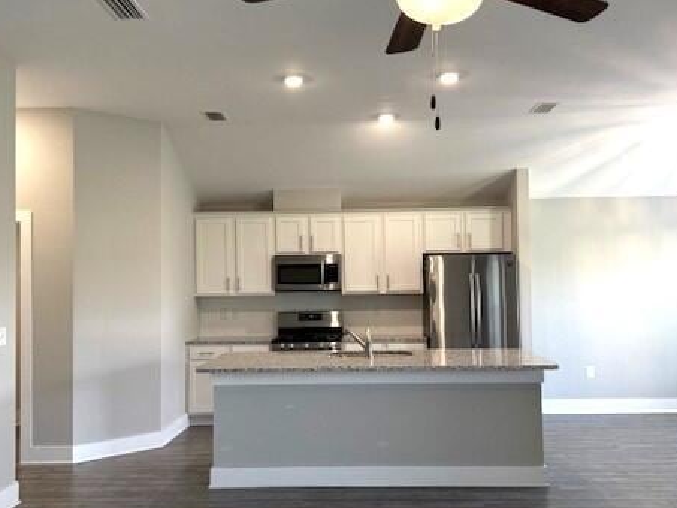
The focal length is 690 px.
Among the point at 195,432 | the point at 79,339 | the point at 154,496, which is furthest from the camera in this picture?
the point at 195,432

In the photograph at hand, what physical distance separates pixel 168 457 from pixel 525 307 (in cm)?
364

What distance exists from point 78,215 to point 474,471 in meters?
3.49

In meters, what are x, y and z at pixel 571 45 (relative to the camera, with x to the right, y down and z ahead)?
(1.39, -1.24, 4.13)

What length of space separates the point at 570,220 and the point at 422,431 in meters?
3.60

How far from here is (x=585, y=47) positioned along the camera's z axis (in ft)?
13.6

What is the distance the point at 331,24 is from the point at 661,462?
392 centimetres

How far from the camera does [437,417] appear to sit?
15.2ft

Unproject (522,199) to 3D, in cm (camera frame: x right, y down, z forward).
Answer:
(183, -54, 685)

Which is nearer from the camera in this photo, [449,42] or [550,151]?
[449,42]

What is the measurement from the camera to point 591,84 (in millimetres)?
4872

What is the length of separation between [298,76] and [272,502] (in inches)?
109

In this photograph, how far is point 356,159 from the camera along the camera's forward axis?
670 cm

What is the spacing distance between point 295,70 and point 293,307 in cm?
325

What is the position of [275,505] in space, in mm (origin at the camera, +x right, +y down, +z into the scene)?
(-383, 1536, 4195)

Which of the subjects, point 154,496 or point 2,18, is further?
point 154,496

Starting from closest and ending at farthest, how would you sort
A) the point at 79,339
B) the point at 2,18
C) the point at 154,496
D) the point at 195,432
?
the point at 2,18 < the point at 154,496 < the point at 79,339 < the point at 195,432

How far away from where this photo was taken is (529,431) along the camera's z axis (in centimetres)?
461

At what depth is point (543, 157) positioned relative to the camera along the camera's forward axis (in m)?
6.65

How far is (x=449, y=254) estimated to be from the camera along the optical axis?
6.70 meters

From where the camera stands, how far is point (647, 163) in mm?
6733

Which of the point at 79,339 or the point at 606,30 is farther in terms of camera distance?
the point at 79,339

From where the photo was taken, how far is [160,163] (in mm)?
5899
